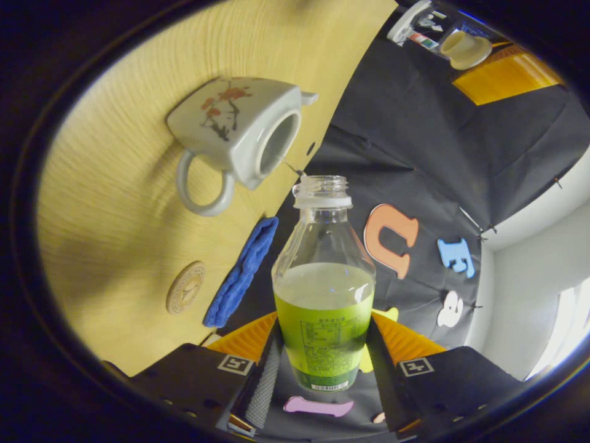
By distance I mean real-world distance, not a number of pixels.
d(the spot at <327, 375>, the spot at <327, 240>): 106 millimetres.
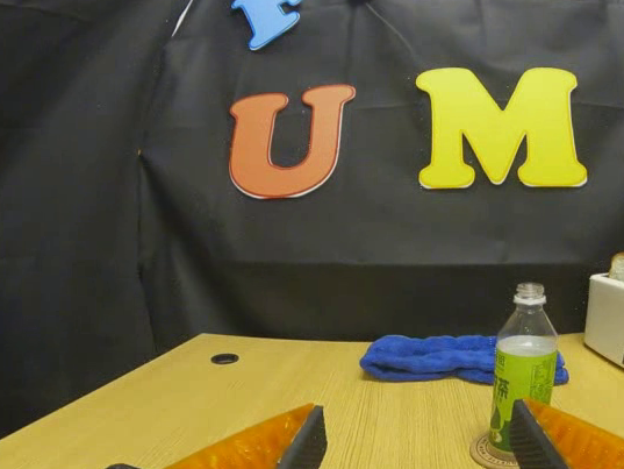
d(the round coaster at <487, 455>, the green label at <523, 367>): 133 millimetres.
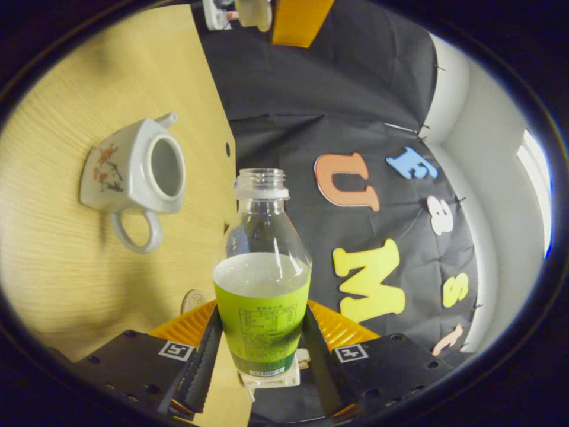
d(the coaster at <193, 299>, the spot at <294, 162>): 728 millimetres.
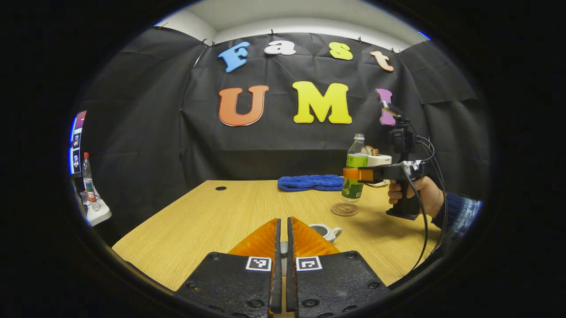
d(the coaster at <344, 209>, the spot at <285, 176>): 357 millimetres.
